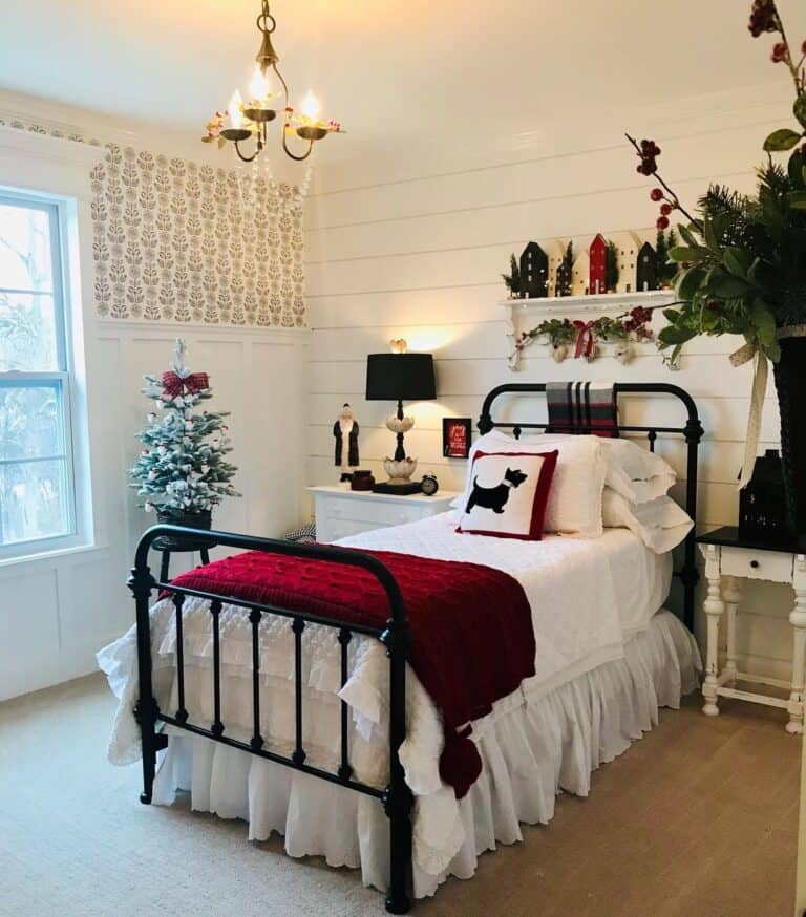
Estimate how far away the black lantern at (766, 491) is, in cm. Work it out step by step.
Edge pixels: (767, 449), (767, 543)
Physical size ≈ 37.6 cm
Size in the image = 543 − 449 = 94 px
Focal length ≈ 850 px
Depth = focal length × physical size / size in the image = 850 × 37.6 / 94 = 340.0 cm
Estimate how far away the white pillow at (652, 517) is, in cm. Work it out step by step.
Edge pixels: (603, 491), (688, 534)
Physical size ≈ 40.5 cm
Size in the image = √((688 − 603)² + (534 − 491)²) = 95 px
Depth = focal length × physical size / size in the image = 850 × 40.5 / 95 = 362.4 cm
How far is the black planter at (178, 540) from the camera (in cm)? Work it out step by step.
Edge pixels: (153, 546), (210, 546)
Physical size ≈ 26.4 cm
Size in the image = 210 − 153 = 57 px
Depth = focal length × physical size / size in the image = 850 × 26.4 / 57 = 393.7 cm
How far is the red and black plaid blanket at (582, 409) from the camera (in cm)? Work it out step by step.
Edge pixels: (546, 409), (617, 409)
Physical size ≈ 33.7 cm
Size in the image = 617 − 546 = 71 px
Depth = focal length × physical size / size in the image = 850 × 33.7 / 71 = 403.5 cm
